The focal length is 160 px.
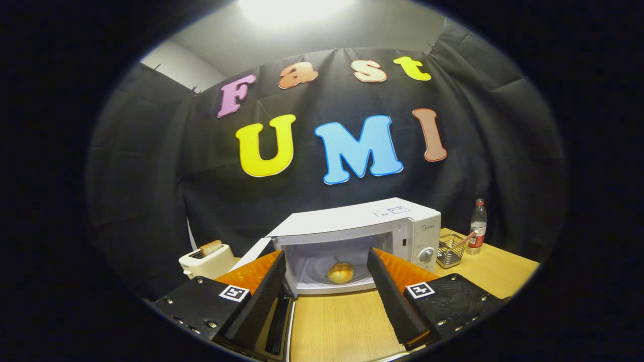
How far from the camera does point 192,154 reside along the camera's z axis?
66.6cm

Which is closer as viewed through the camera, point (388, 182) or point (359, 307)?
point (359, 307)

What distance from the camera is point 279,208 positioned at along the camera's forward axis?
678mm

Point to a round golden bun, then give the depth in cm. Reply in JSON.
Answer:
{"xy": [340, 273], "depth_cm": 37.8}

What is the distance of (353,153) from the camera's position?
2.168 feet

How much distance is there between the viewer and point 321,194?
67.5 cm

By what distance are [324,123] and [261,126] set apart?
30.0 centimetres

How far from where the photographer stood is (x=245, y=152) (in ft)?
2.246

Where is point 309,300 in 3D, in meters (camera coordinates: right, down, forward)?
(-0.046, 0.347, 0.337)

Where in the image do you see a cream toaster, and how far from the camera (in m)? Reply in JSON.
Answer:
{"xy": [206, 261], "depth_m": 0.328}

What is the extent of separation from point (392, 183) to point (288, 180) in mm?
436

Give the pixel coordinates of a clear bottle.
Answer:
(478,227)

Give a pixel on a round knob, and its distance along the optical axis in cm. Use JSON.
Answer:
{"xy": [425, 255], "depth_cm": 28.8}

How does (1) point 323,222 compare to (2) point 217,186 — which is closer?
(1) point 323,222

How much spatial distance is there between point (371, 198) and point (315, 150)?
1.073 ft

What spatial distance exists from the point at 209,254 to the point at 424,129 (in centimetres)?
101.0

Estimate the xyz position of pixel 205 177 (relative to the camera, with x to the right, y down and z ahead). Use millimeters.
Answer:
(-607, -60, 665)

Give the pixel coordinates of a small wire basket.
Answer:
(450, 250)

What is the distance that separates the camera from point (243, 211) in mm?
673

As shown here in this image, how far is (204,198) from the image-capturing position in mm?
663

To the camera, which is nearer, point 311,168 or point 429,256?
point 429,256

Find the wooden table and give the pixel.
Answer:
[342,322]

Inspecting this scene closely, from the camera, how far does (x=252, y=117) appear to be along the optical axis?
2.290ft
